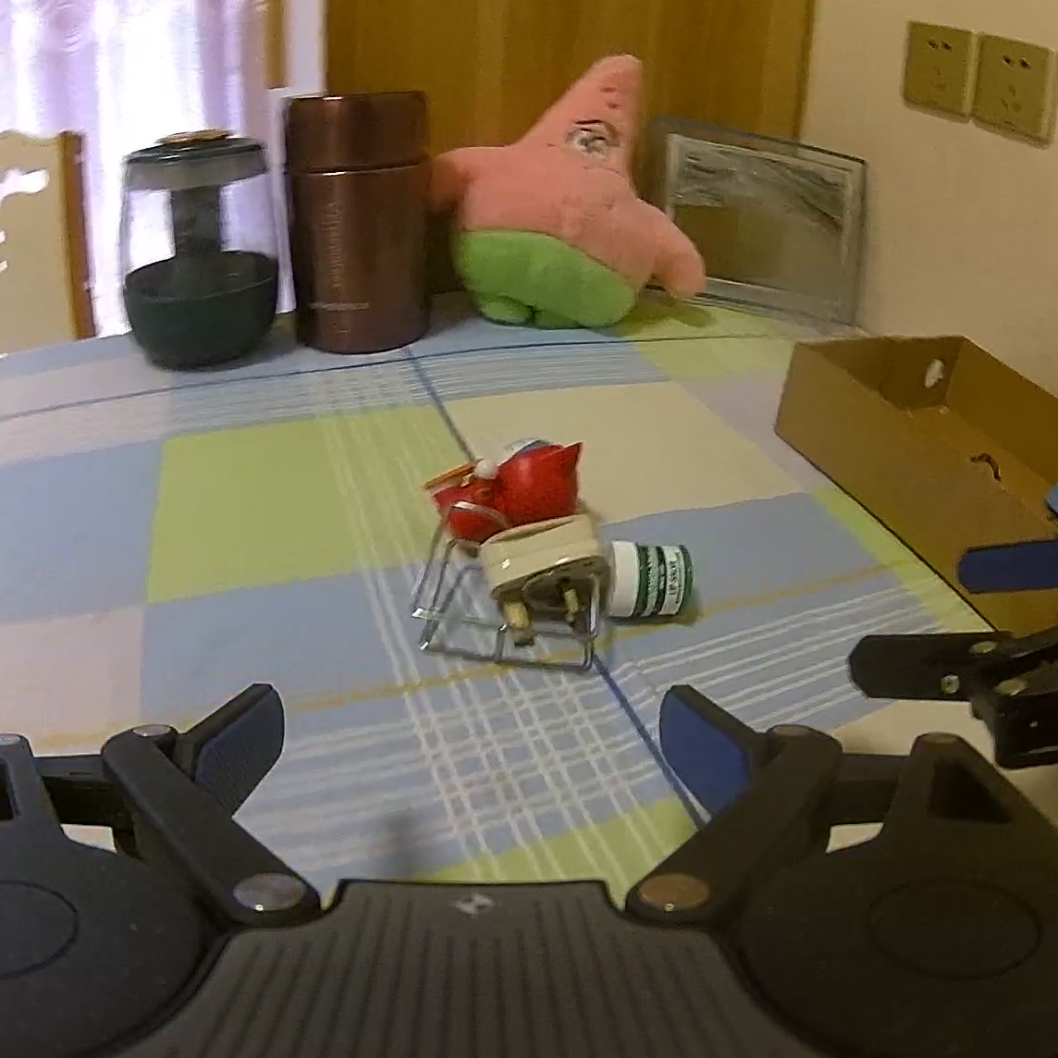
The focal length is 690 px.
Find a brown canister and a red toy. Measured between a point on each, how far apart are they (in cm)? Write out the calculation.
Brown canister: at (355, 149), depth ≈ 41.6 cm
Red toy: at (484, 500), depth ≈ 30.3 cm
Gap in the image plane ≈ 25.9 cm
Depth gap = 41.6 − 30.3 = 11.3 cm
Distance = √(gap in the image plane² + depth gap²) = √(25.9² + 11.3²) = 28.3 cm
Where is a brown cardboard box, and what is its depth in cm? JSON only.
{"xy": [910, 424], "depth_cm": 30.3}
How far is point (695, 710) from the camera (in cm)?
12.0
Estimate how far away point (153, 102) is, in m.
1.04
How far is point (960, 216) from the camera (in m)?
0.46
